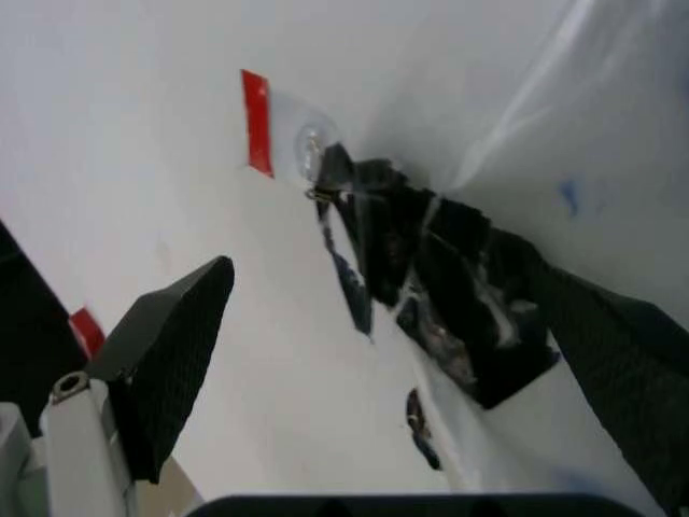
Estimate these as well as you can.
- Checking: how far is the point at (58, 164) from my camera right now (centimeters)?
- 54.1 cm
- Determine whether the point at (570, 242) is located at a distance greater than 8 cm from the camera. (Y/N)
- Y
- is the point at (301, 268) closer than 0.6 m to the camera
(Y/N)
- Y
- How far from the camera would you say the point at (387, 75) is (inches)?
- 6.4 in
